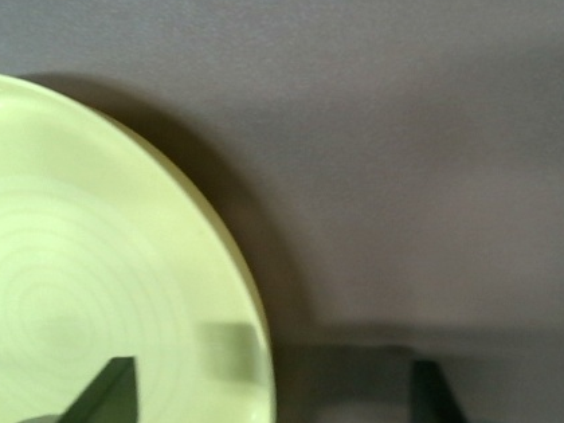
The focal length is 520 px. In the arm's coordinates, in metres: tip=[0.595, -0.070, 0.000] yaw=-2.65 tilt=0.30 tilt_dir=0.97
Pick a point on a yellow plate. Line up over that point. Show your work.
Yellow plate: at (49, 247)
Spot straight below the gripper: (279, 377)
Gap right in the image: about -0.082 m
Gap up in the image: about 0.036 m
Image right, in the arm's axes = (cos(yaw), sin(yaw)) = (cos(-2.65), sin(-2.65)) = (-0.882, -0.472)
Image up, in the arm's axes = (-sin(yaw), cos(yaw)) = (0.472, -0.882)
Move = gap right * image right + gap up * image up = -0.082 * (-0.882, -0.472) + 0.036 * (0.472, -0.882) = (0.089, 0.007) m
Target = tip + move = (0.595, -0.070) + (0.089, 0.007) = (0.684, -0.063) m
Distance to move = sqrt(0.089^2 + 0.007^2) = 0.089 m
Lined up already (within 0.02 m)? 0.089 >= 0.02, so no
